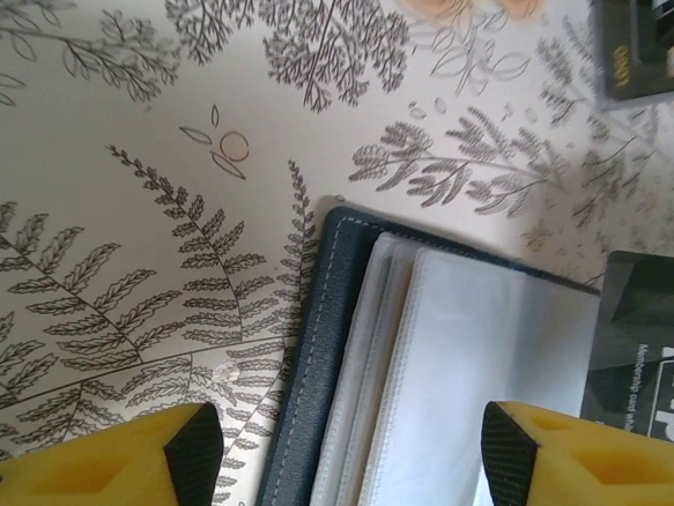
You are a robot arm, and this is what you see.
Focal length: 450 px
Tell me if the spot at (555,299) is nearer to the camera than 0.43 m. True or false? True
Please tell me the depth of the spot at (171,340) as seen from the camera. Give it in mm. 110 mm
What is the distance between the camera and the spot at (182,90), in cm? 10.6 cm
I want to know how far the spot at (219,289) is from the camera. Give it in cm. 11.5 cm
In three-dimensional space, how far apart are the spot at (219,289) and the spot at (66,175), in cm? 4.2 cm
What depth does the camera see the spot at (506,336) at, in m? 0.160 m
